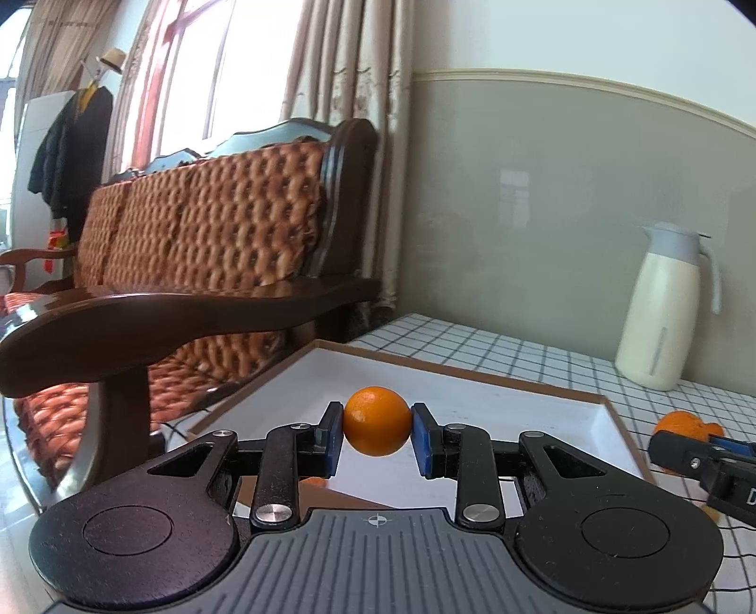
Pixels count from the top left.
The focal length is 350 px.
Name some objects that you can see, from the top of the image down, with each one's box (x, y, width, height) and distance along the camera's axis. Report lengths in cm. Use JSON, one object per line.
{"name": "beige curtain", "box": [281, 0, 133, 310], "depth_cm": 65.1}
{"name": "beige curtain", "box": [103, 0, 63, 181], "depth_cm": 122.0}
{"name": "brown leather sofa", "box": [0, 119, 379, 390], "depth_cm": 76.6}
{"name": "white thermos jug", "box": [616, 222, 105, 169], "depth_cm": 44.0}
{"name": "white tray", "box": [191, 341, 461, 171], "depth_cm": 35.5}

